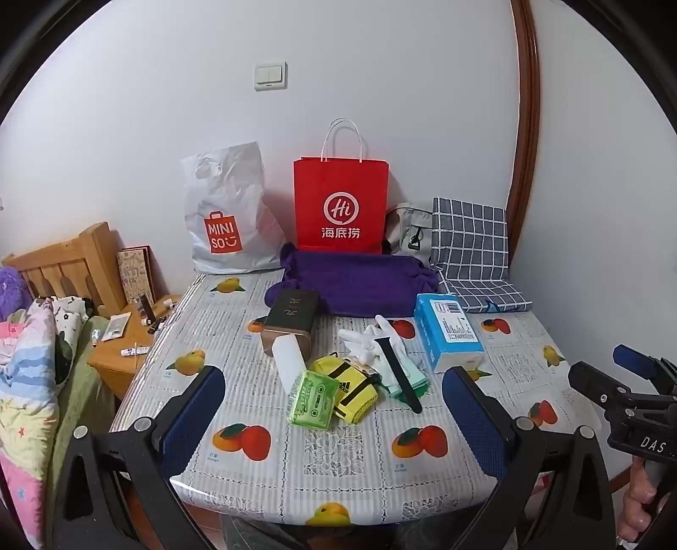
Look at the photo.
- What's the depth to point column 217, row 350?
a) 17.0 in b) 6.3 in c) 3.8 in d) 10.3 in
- a) 17.0 in
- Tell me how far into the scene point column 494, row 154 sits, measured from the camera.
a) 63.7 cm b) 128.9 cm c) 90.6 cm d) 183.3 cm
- a) 63.7 cm
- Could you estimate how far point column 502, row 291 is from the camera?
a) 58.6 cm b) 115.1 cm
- a) 58.6 cm
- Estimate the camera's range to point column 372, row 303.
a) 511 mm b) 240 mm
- a) 511 mm
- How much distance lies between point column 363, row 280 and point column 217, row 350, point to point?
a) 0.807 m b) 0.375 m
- b) 0.375 m
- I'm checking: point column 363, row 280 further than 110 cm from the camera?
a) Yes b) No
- b) No
